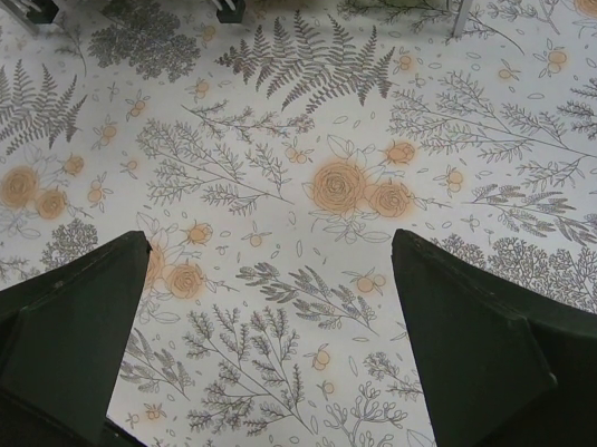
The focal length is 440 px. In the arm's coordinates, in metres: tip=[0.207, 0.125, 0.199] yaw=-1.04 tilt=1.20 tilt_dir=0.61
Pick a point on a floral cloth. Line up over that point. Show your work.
Floral cloth: pixel (339, 191)
Going straight down, the gripper lands at: (318, 290)
Offset right in the picture ≈ 0.019 m
Offset up in the picture ≈ 0.076 m
Picture right, in the arm's axes = (cos(yaw), sin(yaw)) = (cos(-1.04), sin(-1.04)) = (0.506, -0.862)
Picture up, in the arm's axes = (-sin(yaw), cos(yaw)) = (0.862, 0.506)
Move = offset right × picture right + offset up × picture up = 0.019 × (0.506, -0.862) + 0.076 × (0.862, 0.506) = (0.075, 0.022) m
Target = tip + move = (0.207, 0.125) + (0.075, 0.022) = (0.282, 0.147) m
Distance to move = √(0.075² + 0.022²) = 0.078 m
Lined up to begin with (within 0.02 m)? 0.078 ≥ 0.02, so no
